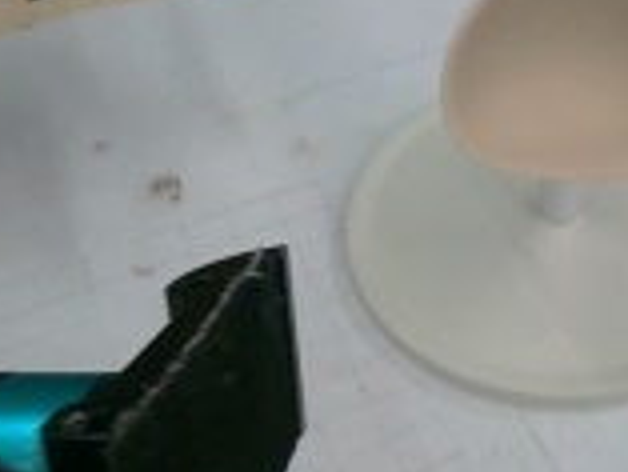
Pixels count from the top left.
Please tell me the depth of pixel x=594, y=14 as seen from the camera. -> 11.6 in.
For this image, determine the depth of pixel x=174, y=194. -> 19.0 in.
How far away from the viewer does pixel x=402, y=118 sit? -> 19.5 in.
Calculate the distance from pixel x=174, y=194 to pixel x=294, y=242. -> 3.0 in.
